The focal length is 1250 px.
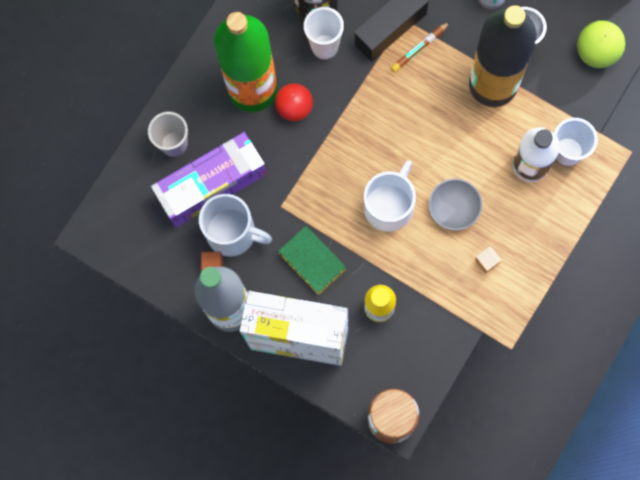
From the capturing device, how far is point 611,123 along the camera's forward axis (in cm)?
302.9

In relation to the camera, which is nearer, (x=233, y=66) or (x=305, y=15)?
(x=233, y=66)

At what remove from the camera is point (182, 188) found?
212.4 cm

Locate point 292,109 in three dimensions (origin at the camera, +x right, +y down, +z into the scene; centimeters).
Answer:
(-4.8, -22.6, 216.6)

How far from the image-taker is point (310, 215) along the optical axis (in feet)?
7.141

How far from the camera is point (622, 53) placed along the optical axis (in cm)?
218.1

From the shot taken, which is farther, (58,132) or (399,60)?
(58,132)

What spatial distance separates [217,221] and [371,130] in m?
0.316

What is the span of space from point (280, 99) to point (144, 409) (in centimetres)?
103.5

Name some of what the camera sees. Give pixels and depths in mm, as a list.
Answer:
- bowl (455, 204): 2169 mm
- bottle (246, 62): 1992 mm

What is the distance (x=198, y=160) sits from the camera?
7.001ft

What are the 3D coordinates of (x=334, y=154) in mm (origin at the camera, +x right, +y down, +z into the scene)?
(26, -151, 2199)

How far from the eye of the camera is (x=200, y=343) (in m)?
2.941

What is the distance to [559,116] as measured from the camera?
2203mm

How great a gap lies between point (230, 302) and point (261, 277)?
22.0cm

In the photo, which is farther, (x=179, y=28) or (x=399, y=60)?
(x=179, y=28)

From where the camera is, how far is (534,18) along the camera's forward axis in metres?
2.168

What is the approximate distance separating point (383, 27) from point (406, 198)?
0.993 ft
